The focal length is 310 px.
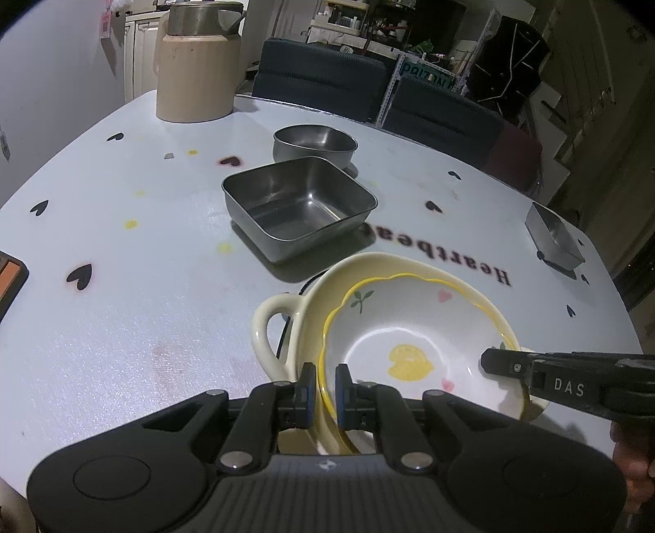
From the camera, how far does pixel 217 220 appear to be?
0.970 feet

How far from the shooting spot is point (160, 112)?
39.4cm

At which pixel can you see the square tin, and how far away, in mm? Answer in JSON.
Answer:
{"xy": [299, 208], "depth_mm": 334}

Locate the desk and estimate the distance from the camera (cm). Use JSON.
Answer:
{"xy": [122, 328], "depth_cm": 20.3}

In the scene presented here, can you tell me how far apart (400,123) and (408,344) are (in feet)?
2.870

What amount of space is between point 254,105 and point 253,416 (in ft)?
1.967

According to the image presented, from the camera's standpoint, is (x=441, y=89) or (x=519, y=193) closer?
(x=519, y=193)

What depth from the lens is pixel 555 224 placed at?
48.5 centimetres

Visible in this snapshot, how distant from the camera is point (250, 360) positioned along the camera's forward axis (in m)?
0.221

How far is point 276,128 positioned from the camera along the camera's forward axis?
0.451 metres

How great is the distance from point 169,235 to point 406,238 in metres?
0.265

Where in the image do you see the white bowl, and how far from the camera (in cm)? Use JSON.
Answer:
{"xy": [410, 328], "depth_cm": 22.8}

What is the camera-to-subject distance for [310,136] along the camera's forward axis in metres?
0.394

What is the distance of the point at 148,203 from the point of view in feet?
0.937

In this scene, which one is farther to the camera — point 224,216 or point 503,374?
point 224,216

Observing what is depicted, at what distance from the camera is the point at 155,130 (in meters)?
0.378

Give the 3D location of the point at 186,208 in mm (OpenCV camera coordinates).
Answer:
(-152, -101, 295)

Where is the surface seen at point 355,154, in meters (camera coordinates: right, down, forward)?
(0.046, -0.239, 0.456)

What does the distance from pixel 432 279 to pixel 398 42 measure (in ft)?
6.969

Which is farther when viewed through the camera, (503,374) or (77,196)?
(77,196)
